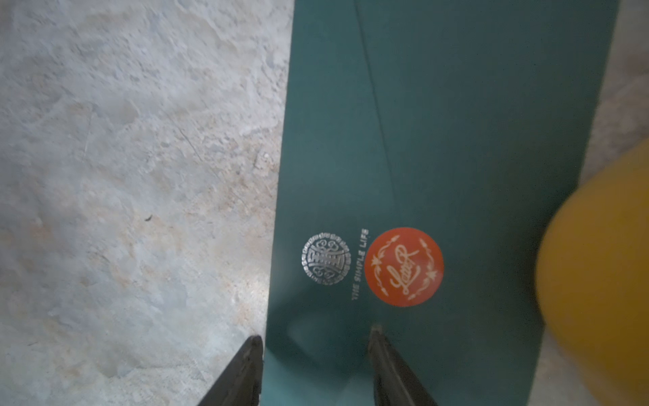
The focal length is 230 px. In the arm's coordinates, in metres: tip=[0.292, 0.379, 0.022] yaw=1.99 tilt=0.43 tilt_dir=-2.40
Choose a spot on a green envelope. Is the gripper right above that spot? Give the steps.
Green envelope: at (442, 96)
Spot straight below the gripper: (320, 329)
Offset right in the picture ≈ 0.050 m
Offset up in the picture ≈ 0.096 m
Picture right, in the arm's axes = (cos(yaw), sin(yaw)) = (cos(1.99), sin(1.99)) = (-0.407, 0.913)
Picture up, in the arm's axes = (-sin(yaw), cos(yaw)) = (-0.913, -0.407)
Move = offset right * picture right + offset up * picture up = 0.050 * (-0.407, 0.913) + 0.096 * (-0.913, -0.407) = (-0.108, 0.007) m
Goal = tip + move = (0.292, 0.379) + (-0.108, 0.007) = (0.184, 0.386) m
Distance to move = sqrt((-0.108)^2 + 0.007^2) = 0.108 m
Lined up (within 0.02 m)? 0.108 >= 0.02, so no
